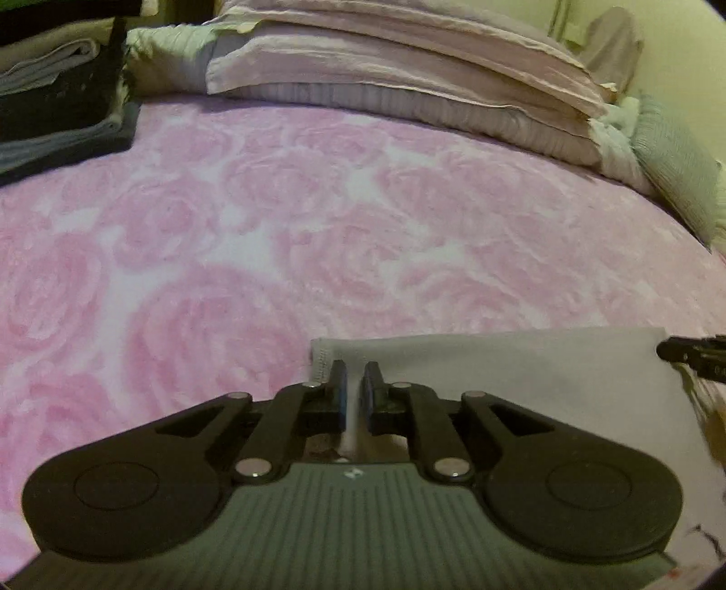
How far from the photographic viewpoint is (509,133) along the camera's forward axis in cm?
51.8

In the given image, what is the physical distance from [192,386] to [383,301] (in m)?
0.12

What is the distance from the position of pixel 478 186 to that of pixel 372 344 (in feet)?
0.94

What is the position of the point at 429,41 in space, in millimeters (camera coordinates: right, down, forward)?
(119, -388, 416)

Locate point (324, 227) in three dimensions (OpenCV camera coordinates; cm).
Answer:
(-2.3, -4.7, 25.3)

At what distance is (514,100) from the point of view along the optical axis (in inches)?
18.91

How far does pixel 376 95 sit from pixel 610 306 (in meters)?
0.44

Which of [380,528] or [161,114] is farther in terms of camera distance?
[161,114]

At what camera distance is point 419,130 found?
472 millimetres

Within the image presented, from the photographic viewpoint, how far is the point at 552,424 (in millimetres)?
70

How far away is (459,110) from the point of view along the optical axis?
48.8cm

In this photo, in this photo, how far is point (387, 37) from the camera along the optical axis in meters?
0.41

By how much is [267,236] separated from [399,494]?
207 mm

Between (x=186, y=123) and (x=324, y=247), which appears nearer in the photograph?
(x=324, y=247)

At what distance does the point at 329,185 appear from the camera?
302 millimetres

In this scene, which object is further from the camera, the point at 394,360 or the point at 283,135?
the point at 283,135

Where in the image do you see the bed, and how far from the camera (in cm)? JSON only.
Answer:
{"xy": [317, 218], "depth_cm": 26.0}

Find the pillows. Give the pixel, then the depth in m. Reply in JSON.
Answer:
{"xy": [399, 81], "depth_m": 0.451}

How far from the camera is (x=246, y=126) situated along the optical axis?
1.262ft
